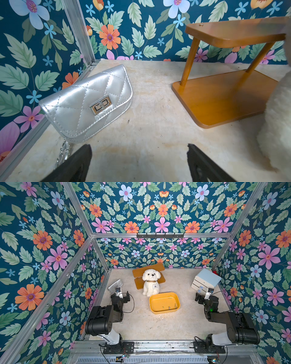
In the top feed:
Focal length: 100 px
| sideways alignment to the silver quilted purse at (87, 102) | 8.5 centimetres left |
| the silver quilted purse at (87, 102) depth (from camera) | 16.2 centimetres |
